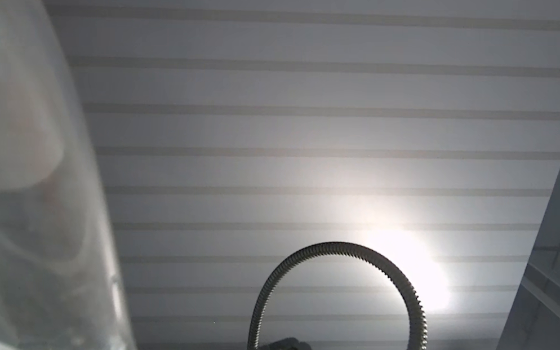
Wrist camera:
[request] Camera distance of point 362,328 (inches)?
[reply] 27.1 in.
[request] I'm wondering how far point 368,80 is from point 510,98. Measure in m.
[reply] 0.211 m.
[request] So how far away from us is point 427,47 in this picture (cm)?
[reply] 54.0 cm.
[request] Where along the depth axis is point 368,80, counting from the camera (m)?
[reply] 0.542 m.
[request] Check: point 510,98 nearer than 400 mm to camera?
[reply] No.
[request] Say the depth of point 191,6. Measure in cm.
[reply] 47.8 cm.
